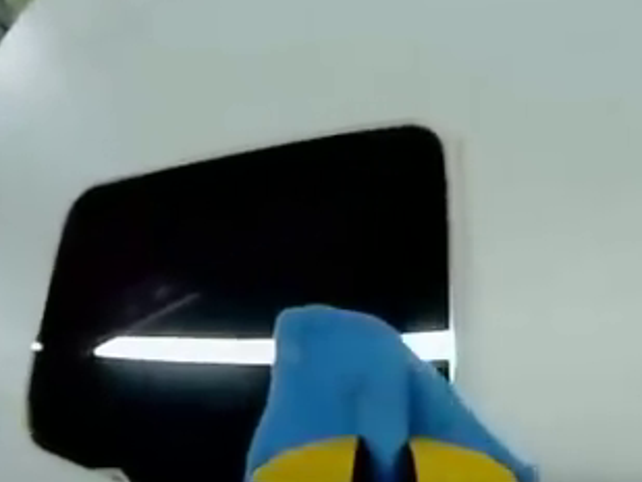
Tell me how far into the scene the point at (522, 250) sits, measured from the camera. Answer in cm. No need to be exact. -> Around 15cm.
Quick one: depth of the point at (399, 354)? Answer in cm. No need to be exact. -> It's roughly 12cm from the lens.
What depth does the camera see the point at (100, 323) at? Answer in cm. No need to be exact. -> Roughly 20cm from the viewpoint.
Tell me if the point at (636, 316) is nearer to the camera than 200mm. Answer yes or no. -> yes
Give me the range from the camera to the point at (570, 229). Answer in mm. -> Looks like 141mm.
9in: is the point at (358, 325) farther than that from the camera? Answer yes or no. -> no
